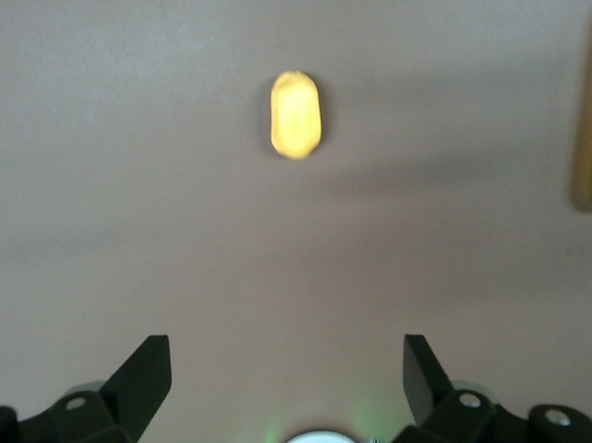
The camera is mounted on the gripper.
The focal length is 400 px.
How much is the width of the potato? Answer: The potato measures 2.1 in across.
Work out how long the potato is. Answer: The true length of the potato, not its pixel size, is 3.6 in.
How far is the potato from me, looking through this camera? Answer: The picture puts the potato at a depth of 15.9 in.
